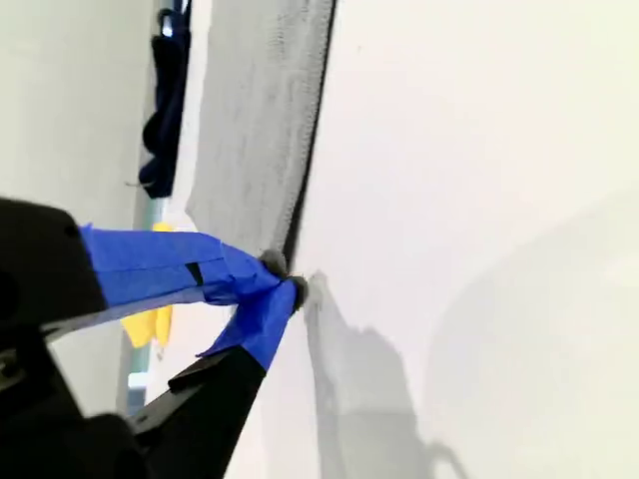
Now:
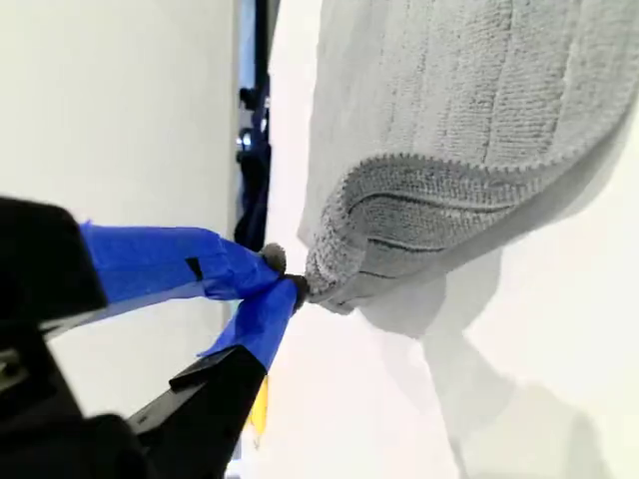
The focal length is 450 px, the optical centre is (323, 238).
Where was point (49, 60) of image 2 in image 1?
out of view
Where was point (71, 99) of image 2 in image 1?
out of view
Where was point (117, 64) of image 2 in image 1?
out of view
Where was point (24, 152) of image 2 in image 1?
out of view
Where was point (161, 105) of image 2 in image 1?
out of view
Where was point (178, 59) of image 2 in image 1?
out of view
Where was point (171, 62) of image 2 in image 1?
out of view
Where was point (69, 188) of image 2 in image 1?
out of view
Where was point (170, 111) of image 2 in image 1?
out of view
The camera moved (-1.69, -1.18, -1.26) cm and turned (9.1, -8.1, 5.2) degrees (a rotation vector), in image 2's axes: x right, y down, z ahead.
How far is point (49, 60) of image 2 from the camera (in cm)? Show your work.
In image 1: out of view, so can't triangulate
Estimated depth ~ 55.8 cm
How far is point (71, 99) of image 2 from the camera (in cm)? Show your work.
In image 1: out of view, so can't triangulate
Estimated depth ~ 57.9 cm
